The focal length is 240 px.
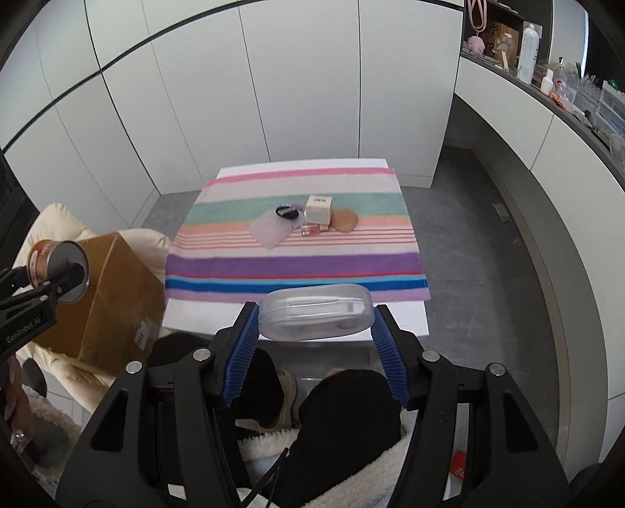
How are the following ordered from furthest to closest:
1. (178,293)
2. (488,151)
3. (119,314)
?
(488,151) > (178,293) > (119,314)

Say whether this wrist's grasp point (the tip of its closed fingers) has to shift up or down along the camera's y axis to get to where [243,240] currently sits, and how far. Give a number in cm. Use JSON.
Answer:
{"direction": "up", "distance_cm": 5.2}

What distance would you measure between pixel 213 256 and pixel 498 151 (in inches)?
68.51

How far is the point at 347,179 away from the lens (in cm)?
64.2

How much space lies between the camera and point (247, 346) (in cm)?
9.5

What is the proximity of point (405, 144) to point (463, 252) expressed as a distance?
0.594 meters

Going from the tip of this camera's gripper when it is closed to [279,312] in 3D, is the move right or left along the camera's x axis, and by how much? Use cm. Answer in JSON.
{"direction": "left", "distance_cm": 1.8}

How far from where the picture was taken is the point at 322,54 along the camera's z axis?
73.5 centimetres

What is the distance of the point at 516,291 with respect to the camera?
2.705 feet

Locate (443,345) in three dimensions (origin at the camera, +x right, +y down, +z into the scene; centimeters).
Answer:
(48.9, 36.9, 75.6)

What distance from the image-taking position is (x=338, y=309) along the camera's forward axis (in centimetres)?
11.7

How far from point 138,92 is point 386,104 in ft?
4.140

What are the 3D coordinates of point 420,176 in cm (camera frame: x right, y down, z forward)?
(58.4, -38.8, 119.5)

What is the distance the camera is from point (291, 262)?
0.496m

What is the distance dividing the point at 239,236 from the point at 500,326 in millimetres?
1050

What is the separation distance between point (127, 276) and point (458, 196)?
150.8 cm

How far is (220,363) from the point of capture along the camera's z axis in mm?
73

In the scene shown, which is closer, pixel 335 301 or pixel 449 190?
pixel 335 301

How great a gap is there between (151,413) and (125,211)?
1.544 m

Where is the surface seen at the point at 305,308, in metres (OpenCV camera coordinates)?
(-0.004, 0.031, 0.118)

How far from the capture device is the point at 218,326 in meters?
0.421

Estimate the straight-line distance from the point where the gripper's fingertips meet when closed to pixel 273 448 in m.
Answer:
0.329

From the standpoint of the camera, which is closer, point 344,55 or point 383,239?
point 383,239

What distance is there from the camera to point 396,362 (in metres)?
0.080

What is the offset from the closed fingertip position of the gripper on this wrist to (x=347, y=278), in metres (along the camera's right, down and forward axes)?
(0.065, 0.025, 0.334)

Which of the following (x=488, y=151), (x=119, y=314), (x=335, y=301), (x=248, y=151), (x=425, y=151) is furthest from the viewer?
(x=488, y=151)
